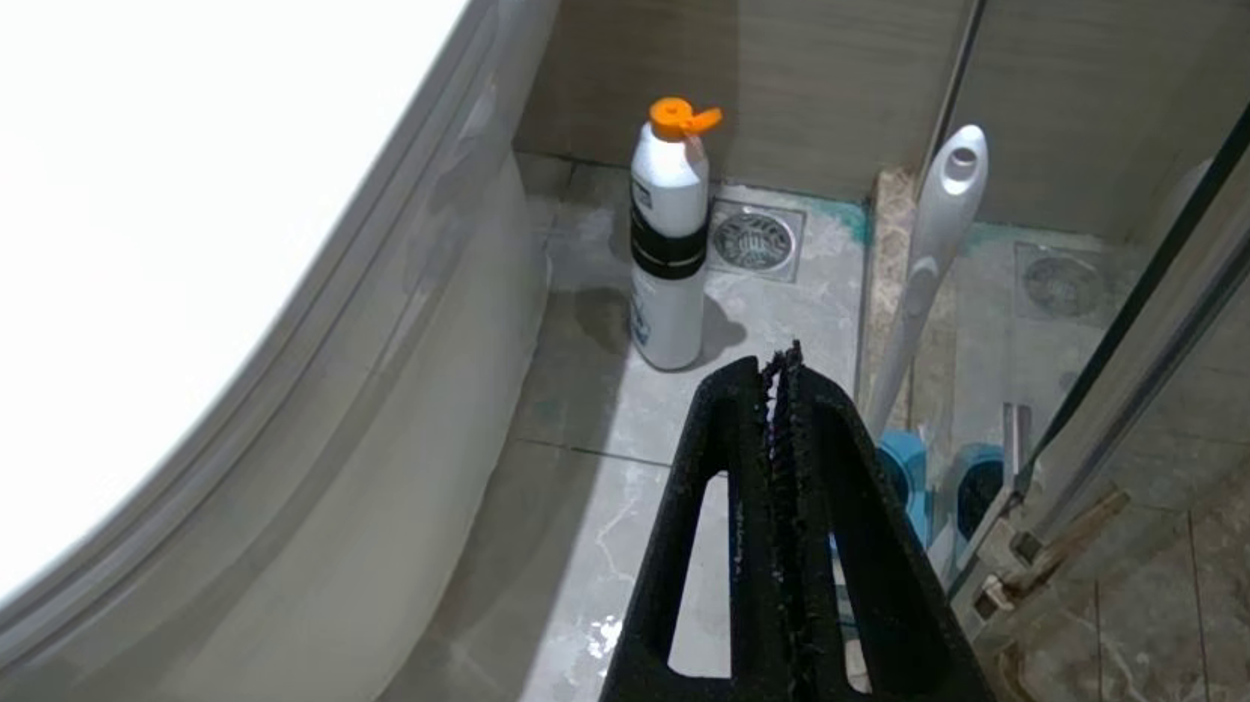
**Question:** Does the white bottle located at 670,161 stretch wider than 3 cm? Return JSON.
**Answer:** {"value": true}

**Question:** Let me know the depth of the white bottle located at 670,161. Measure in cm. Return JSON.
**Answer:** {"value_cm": 73}

